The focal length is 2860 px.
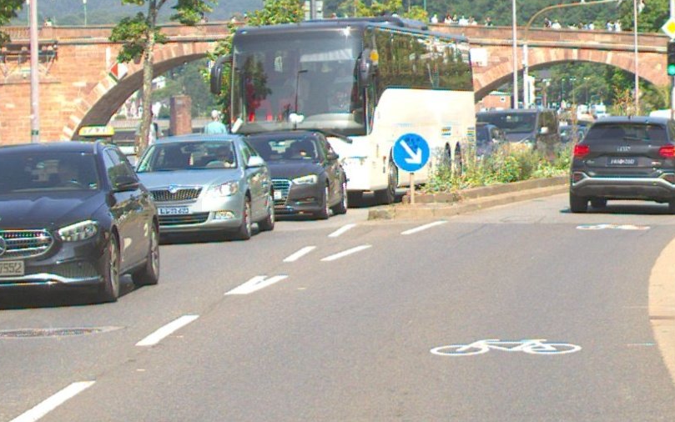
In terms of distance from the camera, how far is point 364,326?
22.3 metres

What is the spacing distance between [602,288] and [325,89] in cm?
2725

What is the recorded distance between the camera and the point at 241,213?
124ft

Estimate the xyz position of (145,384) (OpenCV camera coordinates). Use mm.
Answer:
(-1175, 1059, 17544)

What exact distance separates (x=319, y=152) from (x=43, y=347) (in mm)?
25990

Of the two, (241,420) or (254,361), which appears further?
(254,361)

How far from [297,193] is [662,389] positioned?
1105 inches

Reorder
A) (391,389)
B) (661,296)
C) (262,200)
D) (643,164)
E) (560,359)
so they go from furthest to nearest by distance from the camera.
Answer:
(643,164)
(262,200)
(661,296)
(560,359)
(391,389)

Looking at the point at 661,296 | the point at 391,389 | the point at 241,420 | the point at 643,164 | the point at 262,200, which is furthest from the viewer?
the point at 643,164

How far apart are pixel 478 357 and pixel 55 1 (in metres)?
24.6

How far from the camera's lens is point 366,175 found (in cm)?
5067

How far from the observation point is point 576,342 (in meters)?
20.0

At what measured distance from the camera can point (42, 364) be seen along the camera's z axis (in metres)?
19.5

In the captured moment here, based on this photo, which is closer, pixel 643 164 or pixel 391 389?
pixel 391 389

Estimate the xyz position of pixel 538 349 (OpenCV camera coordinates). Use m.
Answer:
(1.35, 0.92, 19.10)

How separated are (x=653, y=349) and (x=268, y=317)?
207 inches

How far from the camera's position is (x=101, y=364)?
1926 cm

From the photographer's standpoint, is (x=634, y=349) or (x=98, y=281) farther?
(x=98, y=281)

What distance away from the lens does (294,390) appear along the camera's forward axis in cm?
1682

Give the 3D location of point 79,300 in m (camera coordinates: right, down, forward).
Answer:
(-2.41, 0.83, 26.79)

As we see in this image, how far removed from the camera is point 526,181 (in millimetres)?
50433

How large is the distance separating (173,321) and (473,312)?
2461mm

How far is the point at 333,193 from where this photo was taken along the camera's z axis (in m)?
45.0
